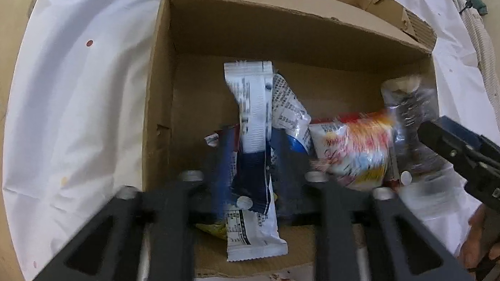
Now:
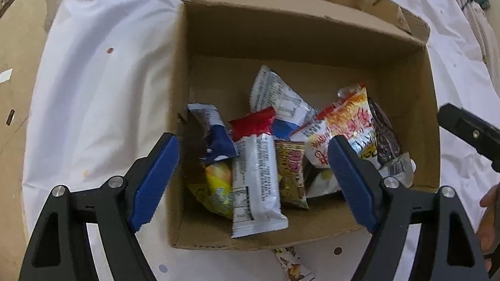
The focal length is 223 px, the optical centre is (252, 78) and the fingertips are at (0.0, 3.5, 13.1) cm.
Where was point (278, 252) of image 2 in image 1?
[273, 276]
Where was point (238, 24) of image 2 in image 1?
[231, 21]
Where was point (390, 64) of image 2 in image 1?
[394, 71]
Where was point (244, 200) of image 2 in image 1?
[238, 224]
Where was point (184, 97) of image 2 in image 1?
[165, 99]
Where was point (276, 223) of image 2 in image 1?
[274, 248]
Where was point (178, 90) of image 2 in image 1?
[156, 91]
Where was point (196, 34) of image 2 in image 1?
[181, 29]
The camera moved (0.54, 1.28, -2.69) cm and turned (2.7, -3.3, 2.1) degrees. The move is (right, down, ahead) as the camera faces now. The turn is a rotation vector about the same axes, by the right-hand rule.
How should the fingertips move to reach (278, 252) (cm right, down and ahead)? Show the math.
Match in image 1: (273, 276)
Lens distortion: too large to triangulate
Estimated depth ≈ 17.9 cm
Right of the camera ≈ 2.7 cm
Down from the camera ≈ 18.3 cm
From the fingertips = (right, down, depth) - fingertips = (2.7, 18.3, 17.9) - (0.0, 3.5, 13.1) = (2.7, 14.8, 4.8) cm
Is that point where the fingertips would close? no
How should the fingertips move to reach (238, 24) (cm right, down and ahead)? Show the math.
Match in image 1: (231, 21)
Lens distortion: small
With the camera's turn undone = (231, 21) rotated by (-2.7, 3.3, -2.1) degrees = (242, 33)
Parallax in y = 33 - 24 = 9 px, too small to triangulate
Estimated depth ≈ 19.3 cm
Right of the camera = (x - centre x) · depth / focal length = (238 - 252) · 19.3 / 223 = -1.2 cm
Down from the camera = (y - centre y) · depth / focal length = (24 - 78) · 19.3 / 223 = -4.7 cm
From the fingertips = (right, down, depth) - fingertips = (-1.2, -4.7, 19.3) - (0.0, 3.5, 13.1) = (-1.2, -8.2, 6.2) cm
Is that point where the fingertips would close? no
